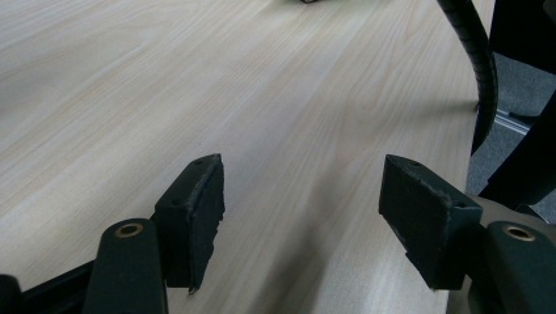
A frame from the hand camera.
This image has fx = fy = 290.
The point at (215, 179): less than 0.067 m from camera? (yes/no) No.
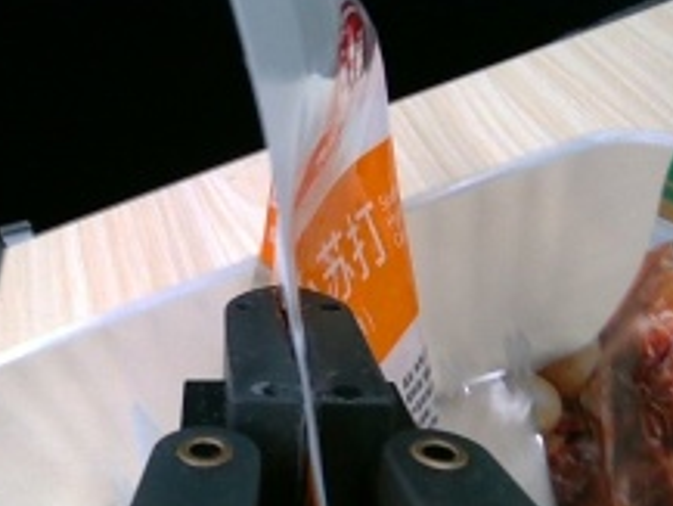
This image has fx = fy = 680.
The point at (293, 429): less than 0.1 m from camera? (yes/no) Yes.
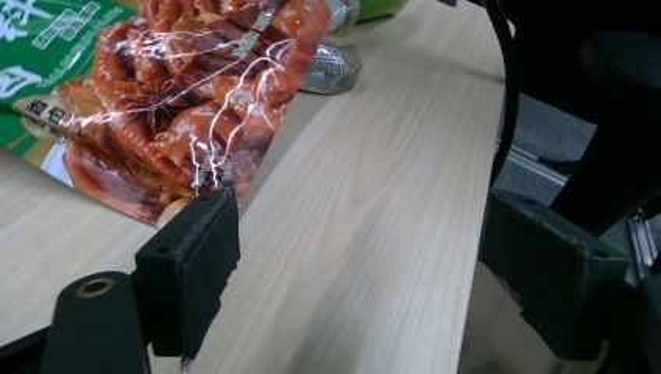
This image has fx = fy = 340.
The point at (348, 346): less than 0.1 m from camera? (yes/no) No.
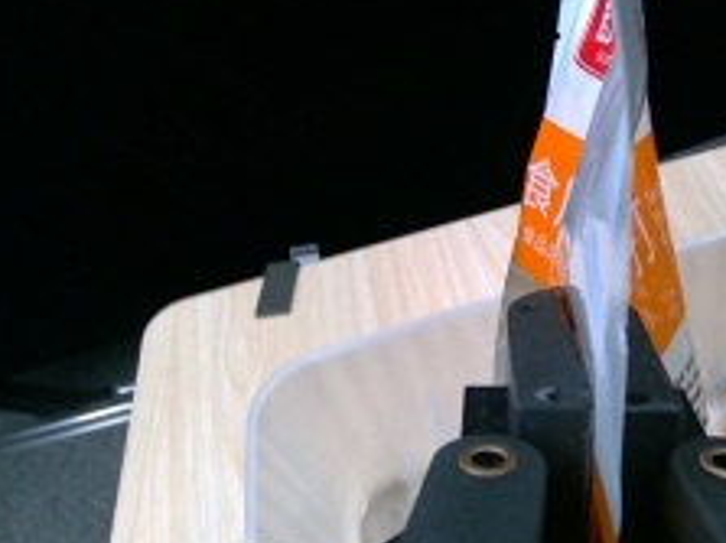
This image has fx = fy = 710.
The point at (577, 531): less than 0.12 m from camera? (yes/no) Yes.
